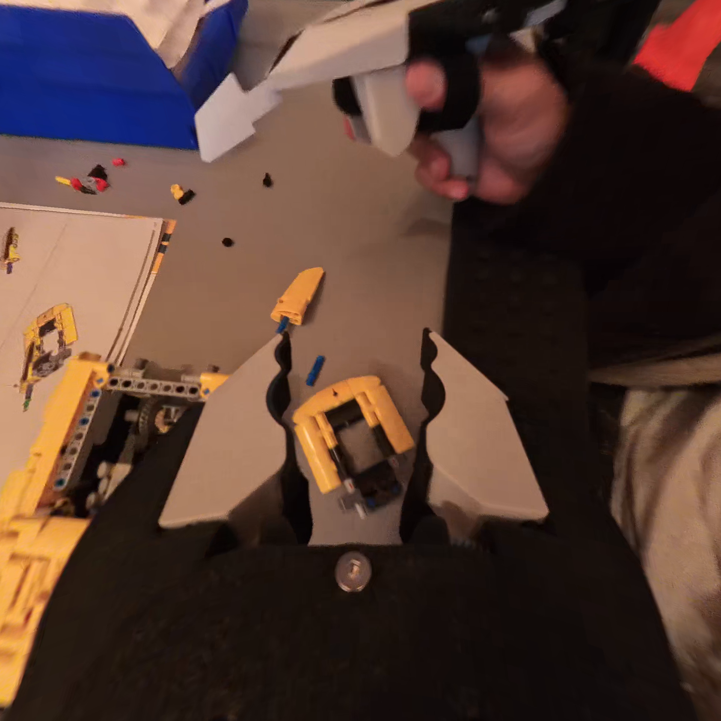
Could you work out the distance between the spot at pixel column 38, row 125 and the spot at pixel column 595, row 200? Give it in inches. Tell me briefly.
Answer: It's about 19.3 inches.
What's the range from the camera to the spot at pixel column 38, row 125? Give it in inches. Tell me briefly.
Answer: The camera is 11.5 inches from the spot at pixel column 38, row 125.
Need to know the nearer one: the spot at pixel column 206, row 629 or the spot at pixel column 617, row 409. Tell me briefly.
Answer: The spot at pixel column 206, row 629, I think.
The spot at pixel column 206, row 629 is how far from the spot at pixel column 124, row 276? Give it in inches. Tell me briefly.
Answer: roughly 11.6 inches
